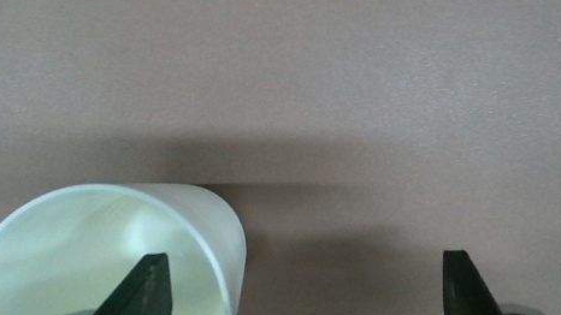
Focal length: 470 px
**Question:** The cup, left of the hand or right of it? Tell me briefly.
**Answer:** Horizontally, the cup is offset from the gripper to the left.

